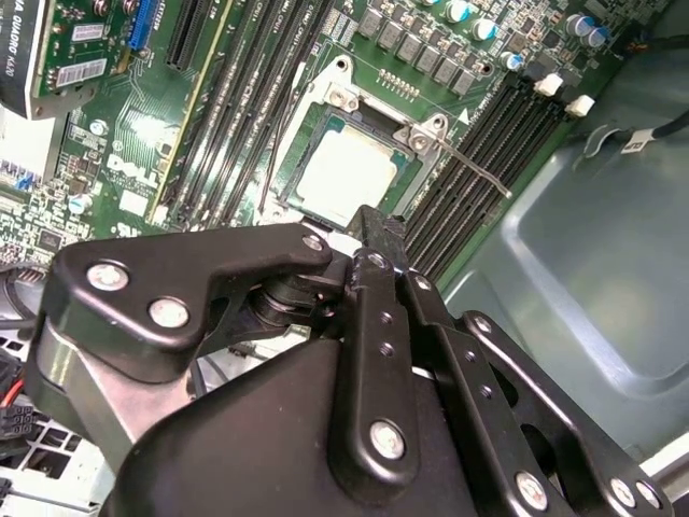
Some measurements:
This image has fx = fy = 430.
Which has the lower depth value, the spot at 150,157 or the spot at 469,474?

It's the spot at 469,474.

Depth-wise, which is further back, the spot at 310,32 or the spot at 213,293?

Probably the spot at 310,32.

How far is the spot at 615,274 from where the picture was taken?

Roughly 16.8 centimetres from the viewpoint.

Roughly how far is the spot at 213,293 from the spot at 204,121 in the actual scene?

Just about 14.8 centimetres.

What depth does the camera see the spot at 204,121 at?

I'd say 20.5 centimetres.

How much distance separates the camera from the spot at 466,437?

The depth is 7.7 centimetres.

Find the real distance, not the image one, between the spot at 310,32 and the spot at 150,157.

About 10.3 centimetres apart.

